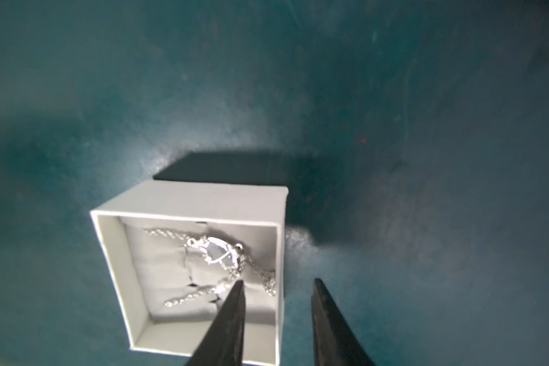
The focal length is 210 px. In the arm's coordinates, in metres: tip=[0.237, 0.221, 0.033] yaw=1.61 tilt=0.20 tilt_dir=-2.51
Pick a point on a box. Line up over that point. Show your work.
Box: at (240, 211)
Going straight down, the gripper lands at: (275, 293)
Gap right in the image ≈ -0.015 m
Gap up in the image ≈ 0.037 m
Image right, in the arm's axes = (cos(yaw), sin(yaw)) = (cos(1.61), sin(1.61)) = (-0.039, 0.999)
Image up, in the arm's axes = (-sin(yaw), cos(yaw)) = (-0.999, -0.039)
Move = gap right × image right + gap up × image up = -0.015 × (-0.039, 0.999) + 0.037 × (-0.999, -0.039) = (-0.036, -0.016) m
New position = tip + move = (0.237, 0.221) + (-0.036, -0.016) = (0.201, 0.205) m
Length of the move = √((-0.036)² + (-0.016)²) = 0.039 m
Already lined up (within 0.02 m)? 0.039 ≥ 0.02, so no
